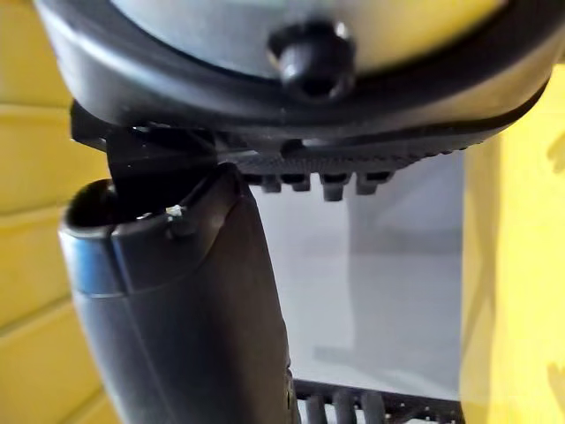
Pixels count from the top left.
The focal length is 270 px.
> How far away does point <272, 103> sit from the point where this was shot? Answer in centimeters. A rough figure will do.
6cm
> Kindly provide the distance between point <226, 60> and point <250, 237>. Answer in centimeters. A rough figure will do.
5cm
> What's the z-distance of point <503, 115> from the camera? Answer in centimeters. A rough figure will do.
7cm
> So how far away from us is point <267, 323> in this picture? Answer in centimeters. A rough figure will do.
8cm
